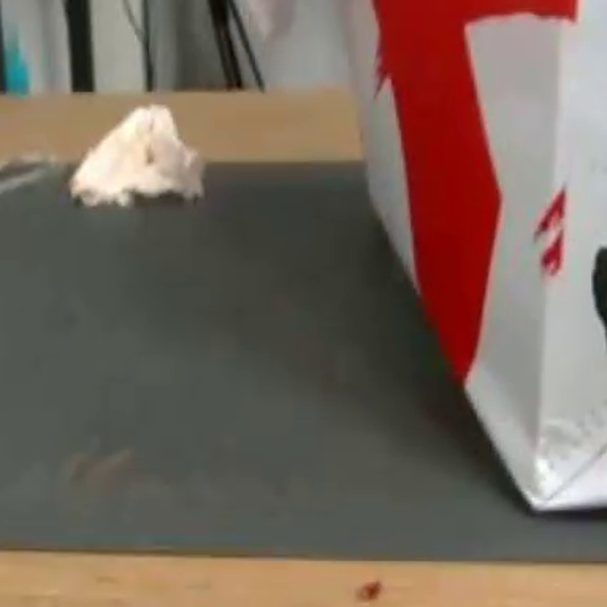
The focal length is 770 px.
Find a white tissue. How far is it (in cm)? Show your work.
Location: (140, 160)
Edges: (85, 160), (194, 150)
Span in pixels = √((194 - 85)² + (160 - 150)²) = 109 px
True span ≈ 8.5 cm
Depth = focal length · true span / span in pixels = 770 · 8.5 / 109 = 60.0 cm
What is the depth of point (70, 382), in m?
0.371
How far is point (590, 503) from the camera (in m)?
0.287
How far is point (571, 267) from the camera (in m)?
0.268
